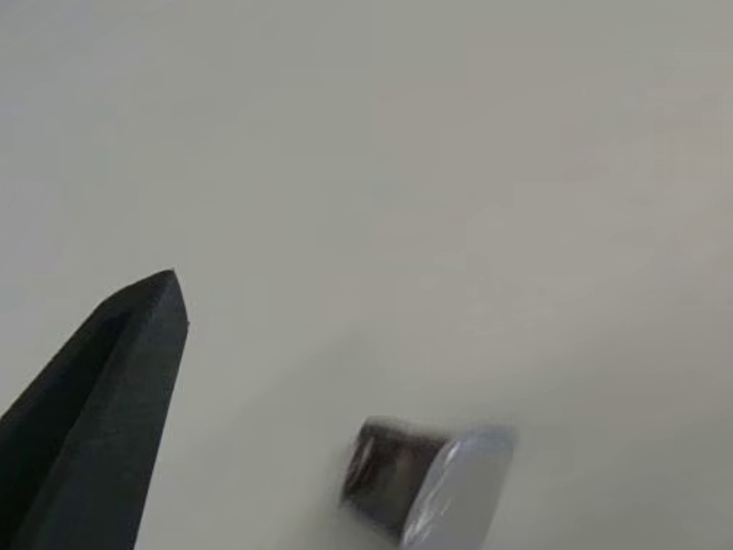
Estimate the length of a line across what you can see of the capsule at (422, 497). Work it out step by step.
Actual size: about 3.2 cm
Endpoints: (346, 472), (492, 520)
Apparent size = sqrt((492 - 346)^2 + (520 - 472)^2) = 154 px
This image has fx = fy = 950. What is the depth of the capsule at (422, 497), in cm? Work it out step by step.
Distance = focal length * actual size / apparent size = 950 * 3.2 / 154 = 19.7 cm
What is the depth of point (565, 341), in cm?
21.3
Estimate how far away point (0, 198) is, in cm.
22.1
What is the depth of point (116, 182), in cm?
22.0
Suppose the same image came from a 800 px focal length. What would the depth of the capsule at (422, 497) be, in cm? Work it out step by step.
Distance = focal length * actual size / apparent size = 800 * 3.2 / 154 = 16.6 cm
